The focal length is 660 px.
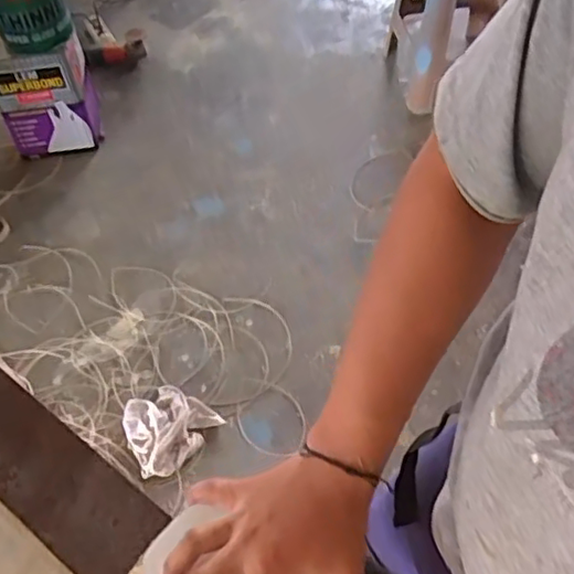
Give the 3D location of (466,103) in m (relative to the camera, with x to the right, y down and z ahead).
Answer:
(0.100, -0.103, 0.368)

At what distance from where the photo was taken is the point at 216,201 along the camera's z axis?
1840mm

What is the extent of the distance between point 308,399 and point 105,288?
610 millimetres

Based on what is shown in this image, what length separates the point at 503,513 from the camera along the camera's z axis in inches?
13.47

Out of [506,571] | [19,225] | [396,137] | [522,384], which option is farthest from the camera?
[396,137]

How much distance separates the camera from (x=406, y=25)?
2.212 metres

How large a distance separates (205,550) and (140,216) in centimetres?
146.7

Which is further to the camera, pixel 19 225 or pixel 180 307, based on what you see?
pixel 19 225

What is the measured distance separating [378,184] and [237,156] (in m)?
0.426

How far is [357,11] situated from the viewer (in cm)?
246.9

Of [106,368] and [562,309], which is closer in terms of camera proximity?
[562,309]

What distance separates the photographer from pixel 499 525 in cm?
34.8

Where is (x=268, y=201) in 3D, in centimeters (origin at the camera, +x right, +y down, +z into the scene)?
(-5.1, -23.9, 183.8)

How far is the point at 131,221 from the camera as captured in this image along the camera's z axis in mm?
1810

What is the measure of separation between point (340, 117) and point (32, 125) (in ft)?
3.005

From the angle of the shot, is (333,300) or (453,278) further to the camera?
(333,300)

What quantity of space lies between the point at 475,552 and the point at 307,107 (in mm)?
1844

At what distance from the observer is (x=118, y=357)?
5.073 ft

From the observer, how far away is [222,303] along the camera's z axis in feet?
5.404

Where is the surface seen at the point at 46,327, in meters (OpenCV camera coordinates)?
(-0.586, 0.098, 1.609)

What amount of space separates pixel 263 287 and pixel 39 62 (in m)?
0.849

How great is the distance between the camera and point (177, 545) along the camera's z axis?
46.6 cm

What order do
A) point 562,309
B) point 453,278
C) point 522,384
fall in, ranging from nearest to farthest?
point 562,309 < point 522,384 < point 453,278
